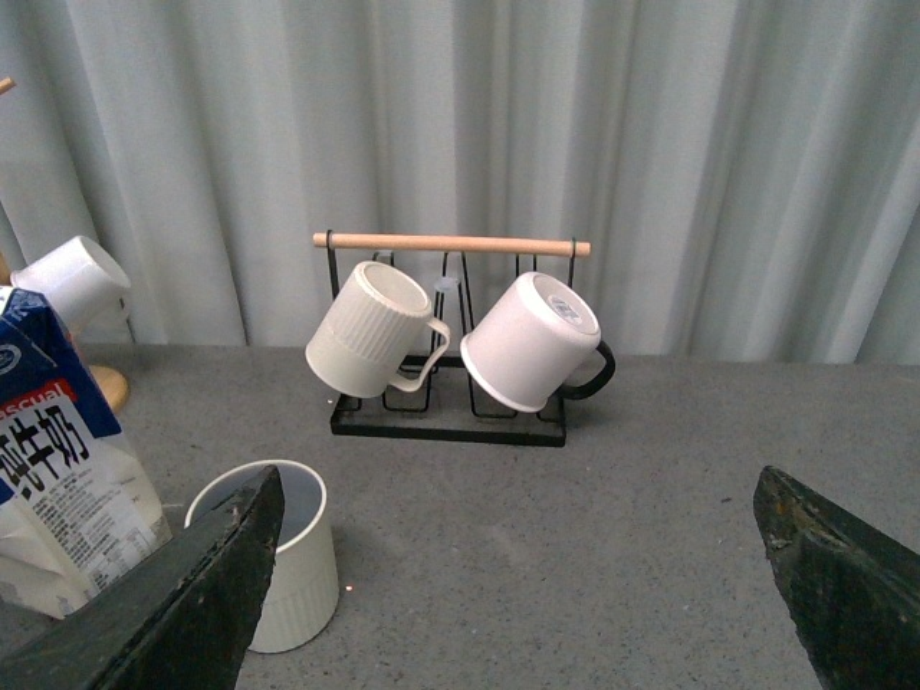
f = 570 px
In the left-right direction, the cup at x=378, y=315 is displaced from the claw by 0.076m left.
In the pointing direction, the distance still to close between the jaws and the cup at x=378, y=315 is 0.339m.
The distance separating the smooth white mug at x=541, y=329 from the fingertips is 0.352m.
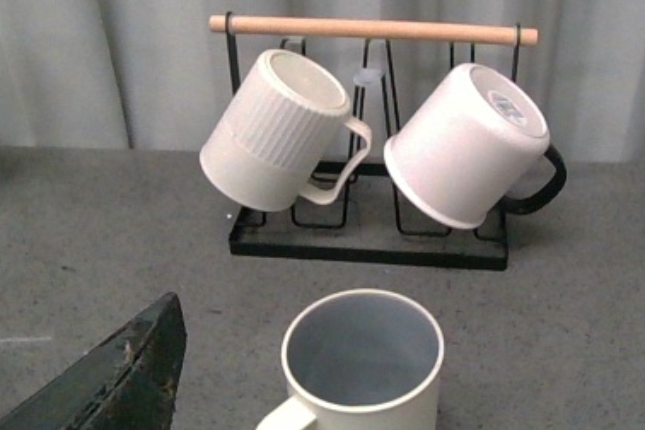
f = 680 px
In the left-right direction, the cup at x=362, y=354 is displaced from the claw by 0.028m left.
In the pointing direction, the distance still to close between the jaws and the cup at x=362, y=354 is 0.218m.
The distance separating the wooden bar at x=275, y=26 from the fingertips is 0.450m.
